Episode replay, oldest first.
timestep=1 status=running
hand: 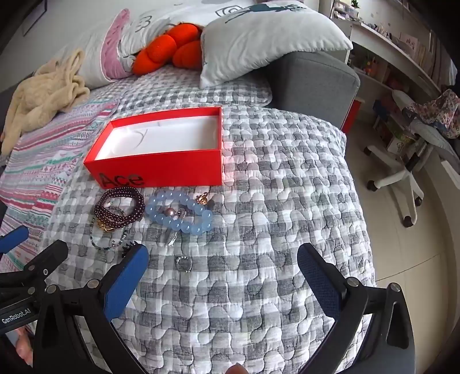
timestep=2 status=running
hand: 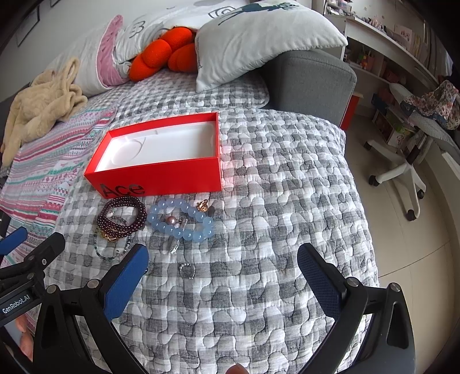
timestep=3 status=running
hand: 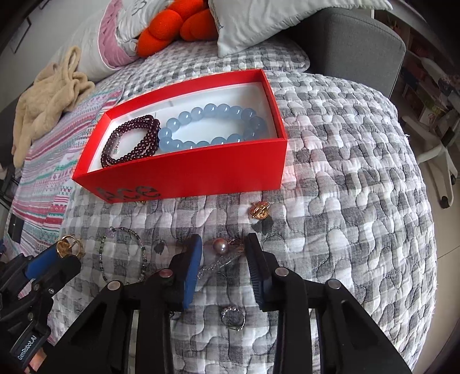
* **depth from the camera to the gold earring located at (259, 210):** 13.1 cm
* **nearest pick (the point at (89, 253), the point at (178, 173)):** The point at (178, 173)
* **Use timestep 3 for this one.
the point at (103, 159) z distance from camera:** 13.4 cm
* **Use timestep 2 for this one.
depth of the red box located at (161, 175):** 18.9 cm
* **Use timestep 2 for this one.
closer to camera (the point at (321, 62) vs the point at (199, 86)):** The point at (321, 62)
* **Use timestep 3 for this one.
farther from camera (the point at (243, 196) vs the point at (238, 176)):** The point at (243, 196)
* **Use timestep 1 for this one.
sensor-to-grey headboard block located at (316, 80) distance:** 28.2 cm
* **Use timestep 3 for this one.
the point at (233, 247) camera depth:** 12.4 cm
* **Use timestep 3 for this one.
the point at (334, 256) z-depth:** 10.4 cm
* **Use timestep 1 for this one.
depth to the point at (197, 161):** 18.1 cm
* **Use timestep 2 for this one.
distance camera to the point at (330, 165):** 23.8 cm
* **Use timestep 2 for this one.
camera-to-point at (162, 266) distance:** 16.8 cm
